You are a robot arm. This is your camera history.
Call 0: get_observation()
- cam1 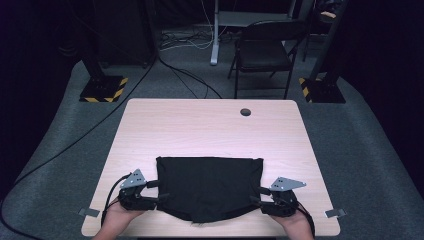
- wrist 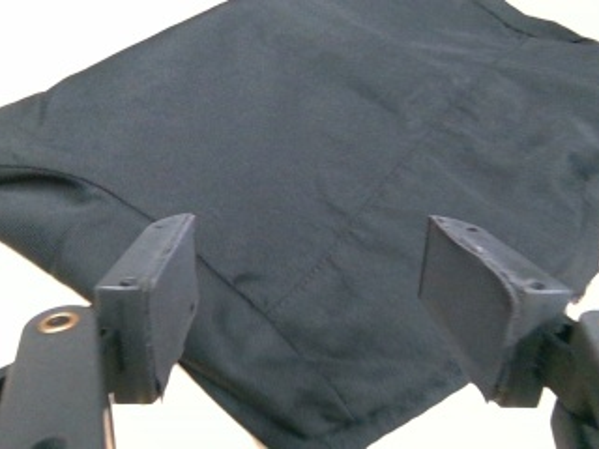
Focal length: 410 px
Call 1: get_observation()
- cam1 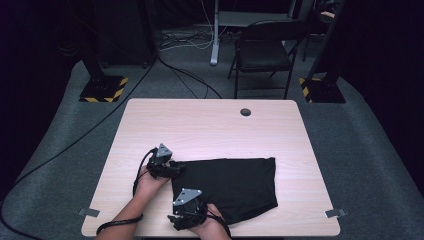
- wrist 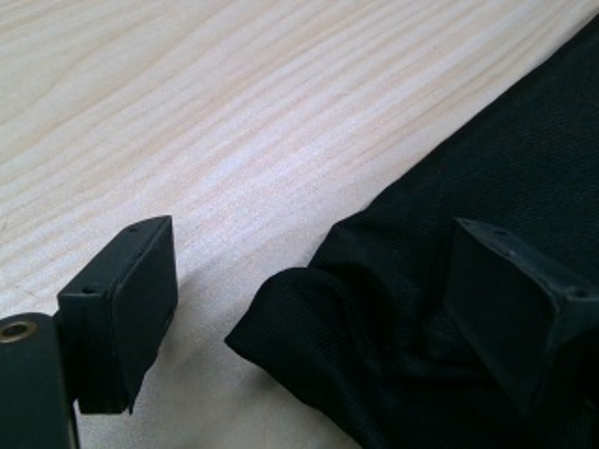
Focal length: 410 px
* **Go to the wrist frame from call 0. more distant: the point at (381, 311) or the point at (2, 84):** point at (2, 84)
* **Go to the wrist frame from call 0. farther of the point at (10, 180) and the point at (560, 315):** point at (10, 180)
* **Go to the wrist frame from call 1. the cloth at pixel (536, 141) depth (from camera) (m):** 0.121
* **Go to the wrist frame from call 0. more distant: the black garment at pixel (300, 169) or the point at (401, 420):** black garment at pixel (300, 169)
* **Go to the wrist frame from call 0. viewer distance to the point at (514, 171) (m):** 0.232
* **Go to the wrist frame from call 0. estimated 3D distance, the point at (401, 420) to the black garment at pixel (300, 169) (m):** 0.118
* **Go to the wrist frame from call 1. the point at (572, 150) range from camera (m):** 0.119
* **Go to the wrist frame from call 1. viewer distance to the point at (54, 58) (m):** 0.145
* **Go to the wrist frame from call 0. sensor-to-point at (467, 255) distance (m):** 0.086
